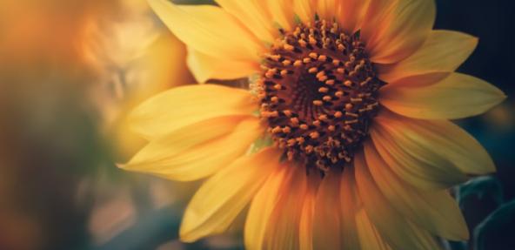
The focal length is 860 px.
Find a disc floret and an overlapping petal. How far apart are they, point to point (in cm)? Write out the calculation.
Disc floret: pixel (317, 95), depth ≈ 27.7 cm
Overlapping petal: pixel (197, 148), depth ≈ 28.3 cm
Difference across the image ≈ 4.3 cm
Depth difference = 28.3 − 27.7 = 0.6 cm
Distance = √(difference across the image² + depth difference²) = √(4.3² + 0.6²) = 4.3 cm
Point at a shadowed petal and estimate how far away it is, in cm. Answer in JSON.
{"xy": [226, 194], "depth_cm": 27.8}
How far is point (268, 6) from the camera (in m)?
0.275
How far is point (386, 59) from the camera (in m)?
0.259
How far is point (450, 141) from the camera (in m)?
0.249
